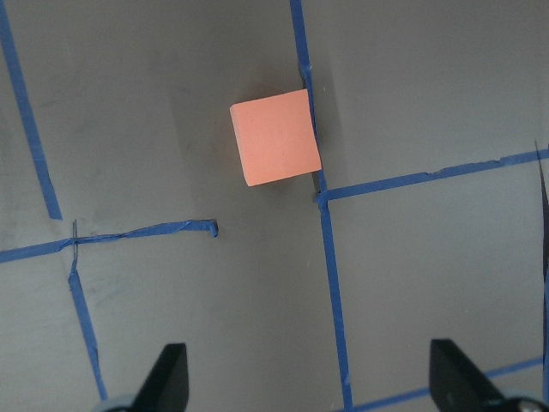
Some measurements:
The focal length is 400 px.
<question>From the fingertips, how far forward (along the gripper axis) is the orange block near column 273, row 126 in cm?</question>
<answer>15.1 cm.</answer>
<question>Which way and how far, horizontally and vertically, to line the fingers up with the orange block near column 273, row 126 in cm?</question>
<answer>1.6 cm to the left; 10.3 cm up.</answer>
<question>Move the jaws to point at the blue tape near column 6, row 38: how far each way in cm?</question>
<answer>22.7 cm to the left; 17.5 cm up.</answer>
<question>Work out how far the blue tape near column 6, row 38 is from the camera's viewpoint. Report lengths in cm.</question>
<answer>31.3 cm.</answer>
